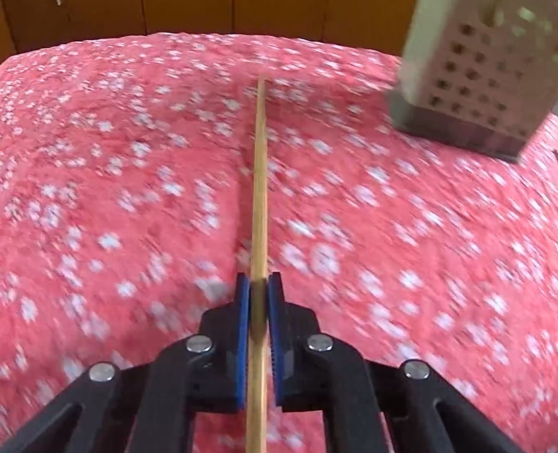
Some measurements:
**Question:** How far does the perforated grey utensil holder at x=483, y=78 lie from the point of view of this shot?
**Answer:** About 16.0 centimeters

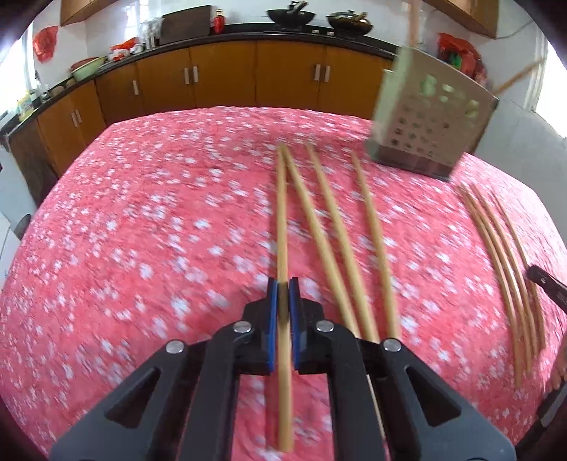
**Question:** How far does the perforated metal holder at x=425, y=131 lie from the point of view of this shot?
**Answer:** About 18.8 centimeters

